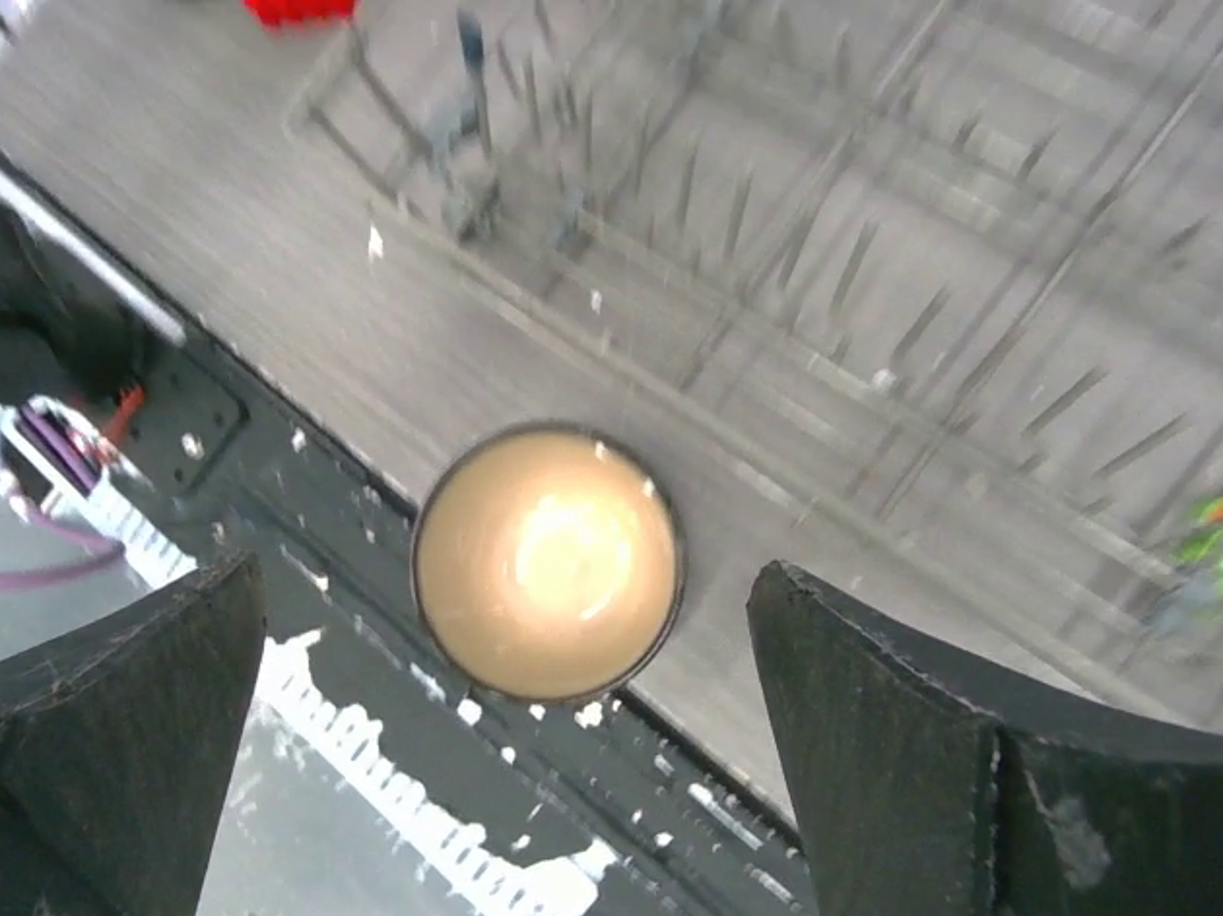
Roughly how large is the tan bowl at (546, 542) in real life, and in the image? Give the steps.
Actual span: about 12.4 cm
Opposite edges: (465, 454), (631, 676)
Apparent span = sqrt((631 - 465)^2 + (676 - 454)^2) = 277 px
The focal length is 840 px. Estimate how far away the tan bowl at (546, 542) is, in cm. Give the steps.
Depth = focal length * actual span / apparent span = 840 * 12.4 / 277 = 37.6 cm
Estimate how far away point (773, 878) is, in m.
0.389
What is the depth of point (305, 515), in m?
0.469
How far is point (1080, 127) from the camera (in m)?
0.383
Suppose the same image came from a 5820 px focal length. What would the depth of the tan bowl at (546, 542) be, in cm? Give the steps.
Depth = focal length * actual span / apparent span = 5820 * 12.4 / 277 = 260.5 cm
